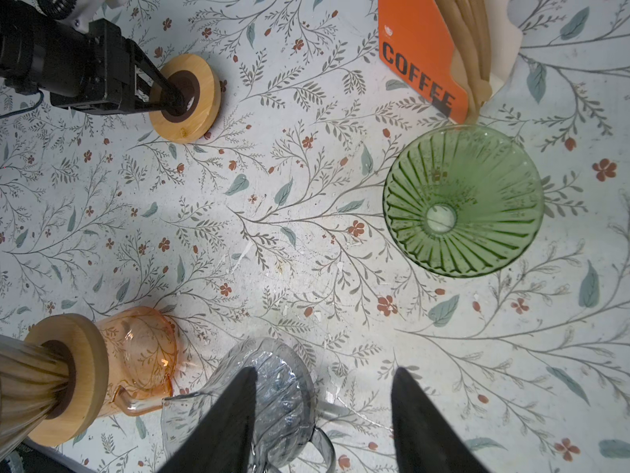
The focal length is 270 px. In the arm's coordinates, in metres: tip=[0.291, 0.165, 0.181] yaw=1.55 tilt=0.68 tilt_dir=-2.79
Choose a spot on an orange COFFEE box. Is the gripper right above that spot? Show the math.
Orange COFFEE box: at (413, 61)
Spot straight below the gripper: (371, 315)
Offset right in the image ~ 0.048 m
Offset up in the image ~ 0.213 m
Image right, in the arm's axes = (cos(yaw), sin(yaw)) = (cos(1.55), sin(1.55)) = (0.021, 1.000)
Image up, in the arm's axes = (-sin(yaw), cos(yaw)) = (-1.000, 0.021)
Move = offset right * image right + offset up * image up = 0.048 * (0.021, 1.000) + 0.213 * (-1.000, 0.021) = (-0.212, 0.052) m
Target = tip + move = (0.291, 0.165) + (-0.212, 0.052) = (0.079, 0.217) m
Length of the move = sqrt((-0.212)**2 + 0.052**2) = 0.218 m
Lined up (within 0.02 m)? 0.218 >= 0.02, so no
